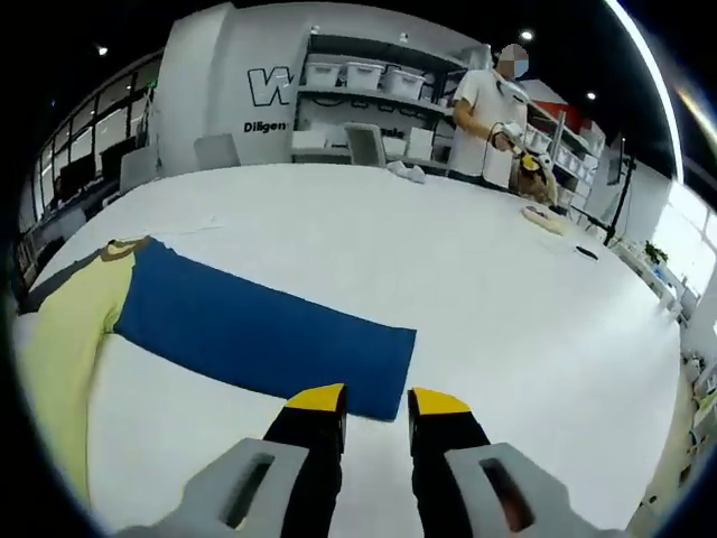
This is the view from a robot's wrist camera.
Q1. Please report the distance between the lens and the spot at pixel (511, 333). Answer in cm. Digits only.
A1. 22.3

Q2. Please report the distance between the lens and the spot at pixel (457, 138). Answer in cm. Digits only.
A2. 96.8

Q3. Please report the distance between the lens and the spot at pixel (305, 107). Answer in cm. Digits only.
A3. 185.9

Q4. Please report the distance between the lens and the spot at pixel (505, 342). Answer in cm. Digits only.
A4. 21.1

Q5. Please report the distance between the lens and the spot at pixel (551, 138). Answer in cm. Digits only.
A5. 212.8

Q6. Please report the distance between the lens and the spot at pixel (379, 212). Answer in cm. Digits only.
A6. 45.2

